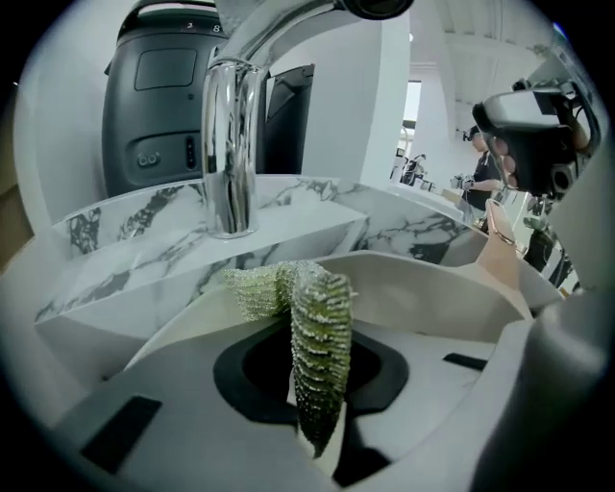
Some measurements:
Checking: how far is the spot at pixel (x=293, y=129) from my camera right now? Answer in m. No need to be exact.
Answer:
0.62
From the camera, how far is the chrome faucet at (x=227, y=144)? Answer in m. No need to be exact.
Answer:
0.08
How much more distant than the spot at pixel (x=372, y=228) is the spot at pixel (x=307, y=169)? Answer in m. No need to be exact.
Answer:
0.25
Looking at this photo, what's the depth of the spot at pixel (x=329, y=174)? Answer in m. No need to be exact.
Answer:
0.42
How far would I have to move to get from the chrome faucet at (x=227, y=144) to the spot at pixel (x=414, y=279) in a straight line? Answer in m. No need to be exact.
Answer:
0.17
Figure out whether the spot at pixel (x=414, y=279) or the spot at pixel (x=395, y=231) is nearer the camera.
Answer:
spot at pixel (x=414, y=279)
Can you tell how far the spot at pixel (x=396, y=263) is from the camera? Answer in m. No need to be exact.
Answer:
0.10
